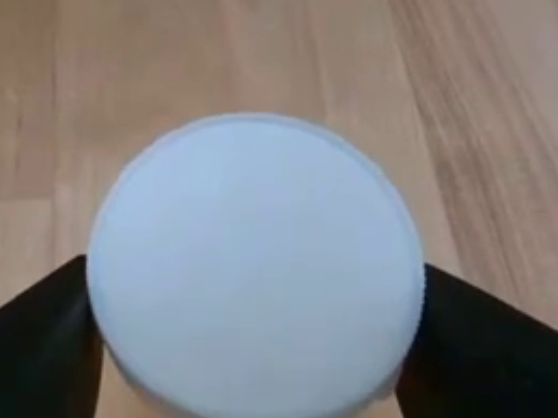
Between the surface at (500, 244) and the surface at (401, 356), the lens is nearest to the surface at (401, 356).
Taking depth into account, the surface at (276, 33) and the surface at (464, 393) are 5.1 in apart.
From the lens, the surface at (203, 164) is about 3.6 in away.
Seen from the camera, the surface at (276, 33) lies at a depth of 7.6 in.
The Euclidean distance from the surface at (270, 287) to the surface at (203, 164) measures 0.7 in.
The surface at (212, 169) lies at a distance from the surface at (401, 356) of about 1.3 in.
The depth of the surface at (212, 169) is 3.6 in.
